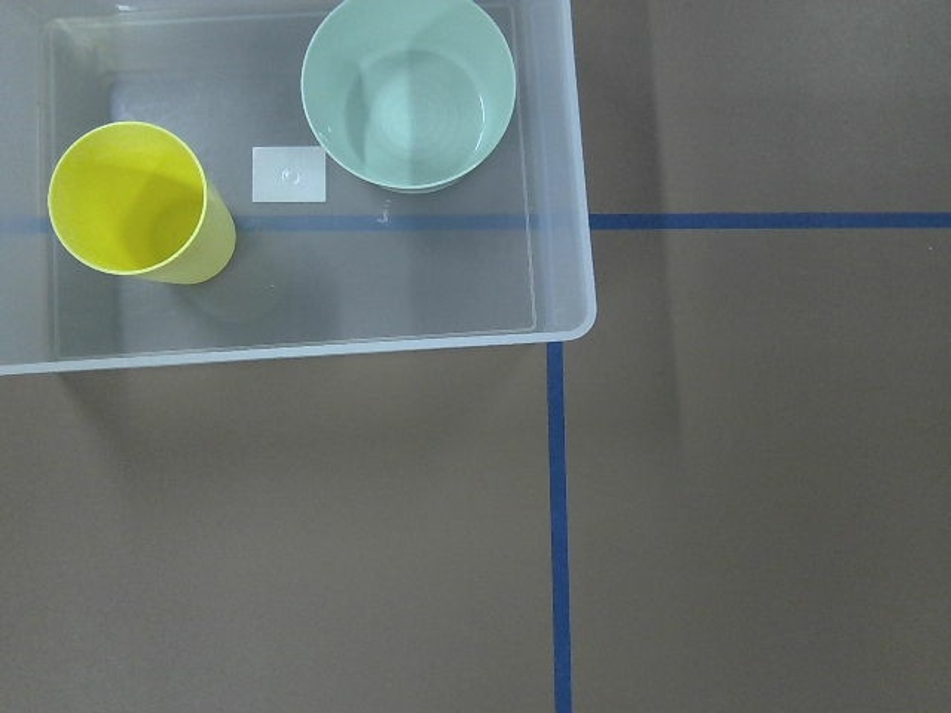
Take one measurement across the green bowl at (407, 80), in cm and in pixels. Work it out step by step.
Actual size: about 12.1 cm
Edges: (302, 96), (514, 96)
Size in pixels = 514 - 302 = 212 px
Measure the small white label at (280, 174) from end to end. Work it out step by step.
Actual size: about 4.3 cm
Edges: (253, 174), (324, 174)
Size in pixels = 324 - 253 = 71 px
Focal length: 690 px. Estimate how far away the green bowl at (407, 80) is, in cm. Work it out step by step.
Depth = focal length * actual size / size in pixels = 690 * 12.1 / 212 = 39.4 cm
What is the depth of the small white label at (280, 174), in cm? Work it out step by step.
Depth = focal length * actual size / size in pixels = 690 * 4.3 / 71 = 41.8 cm
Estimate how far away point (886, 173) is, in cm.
43.7
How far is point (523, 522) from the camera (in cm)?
41.4
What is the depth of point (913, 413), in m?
0.43
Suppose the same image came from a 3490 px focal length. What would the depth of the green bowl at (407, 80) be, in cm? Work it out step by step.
Depth = focal length * actual size / size in pixels = 3490 * 12.1 / 212 = 199.2 cm
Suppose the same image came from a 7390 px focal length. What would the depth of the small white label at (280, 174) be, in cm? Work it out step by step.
Depth = focal length * actual size / size in pixels = 7390 * 4.3 / 71 = 447.6 cm
